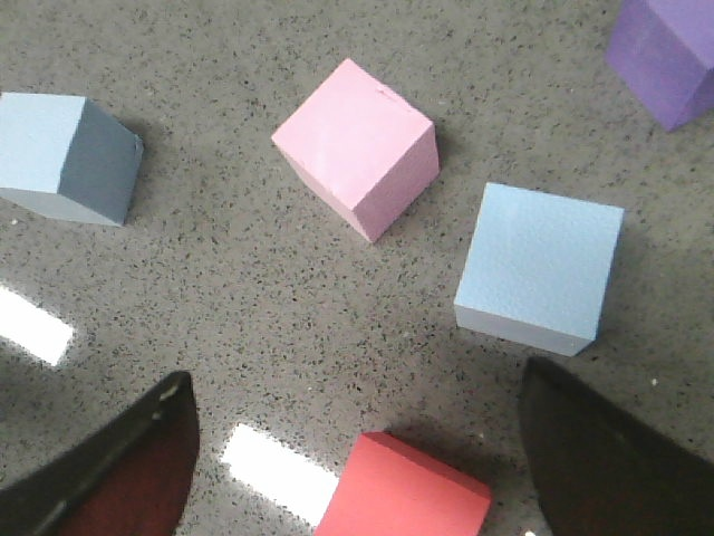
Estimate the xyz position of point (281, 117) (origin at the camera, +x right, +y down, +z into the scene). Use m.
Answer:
(-0.047, -0.090, 0.362)

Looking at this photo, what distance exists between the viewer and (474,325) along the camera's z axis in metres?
0.282

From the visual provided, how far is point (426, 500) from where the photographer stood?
0.735ft

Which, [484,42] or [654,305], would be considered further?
[484,42]

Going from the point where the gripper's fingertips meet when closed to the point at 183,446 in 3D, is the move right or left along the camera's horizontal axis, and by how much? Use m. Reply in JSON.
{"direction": "left", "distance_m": 0.035}

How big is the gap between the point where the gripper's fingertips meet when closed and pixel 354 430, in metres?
0.190

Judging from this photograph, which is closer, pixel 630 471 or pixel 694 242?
pixel 630 471

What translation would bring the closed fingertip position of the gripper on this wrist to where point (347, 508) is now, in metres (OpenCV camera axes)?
(-0.005, 0.073, 0.113)

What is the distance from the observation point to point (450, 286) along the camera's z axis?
307 mm

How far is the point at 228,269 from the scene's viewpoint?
13.36 inches

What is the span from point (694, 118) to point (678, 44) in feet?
0.206

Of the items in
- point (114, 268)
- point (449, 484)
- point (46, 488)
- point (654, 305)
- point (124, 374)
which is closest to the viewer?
point (46, 488)

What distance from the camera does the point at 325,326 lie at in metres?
0.316

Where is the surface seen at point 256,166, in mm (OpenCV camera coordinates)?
(-63, -57, 356)

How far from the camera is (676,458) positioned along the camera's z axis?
7.5cm

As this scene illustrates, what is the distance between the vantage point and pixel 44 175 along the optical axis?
31.1 cm

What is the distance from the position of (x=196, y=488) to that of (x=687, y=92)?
32.7cm

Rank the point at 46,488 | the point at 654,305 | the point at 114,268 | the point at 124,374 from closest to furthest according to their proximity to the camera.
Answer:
the point at 46,488, the point at 654,305, the point at 124,374, the point at 114,268

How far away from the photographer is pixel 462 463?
280 millimetres

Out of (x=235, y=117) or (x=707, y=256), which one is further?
(x=235, y=117)

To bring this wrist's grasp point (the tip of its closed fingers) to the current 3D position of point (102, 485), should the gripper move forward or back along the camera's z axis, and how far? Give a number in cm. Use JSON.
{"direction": "back", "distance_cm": 4.2}

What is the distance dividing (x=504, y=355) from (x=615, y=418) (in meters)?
0.209

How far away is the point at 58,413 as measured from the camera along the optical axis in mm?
336

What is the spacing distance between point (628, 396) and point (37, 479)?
27.0 cm

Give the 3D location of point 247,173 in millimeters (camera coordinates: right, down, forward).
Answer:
(-69, -53, 355)

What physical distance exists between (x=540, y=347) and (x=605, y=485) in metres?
0.212

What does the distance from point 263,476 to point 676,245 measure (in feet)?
0.822
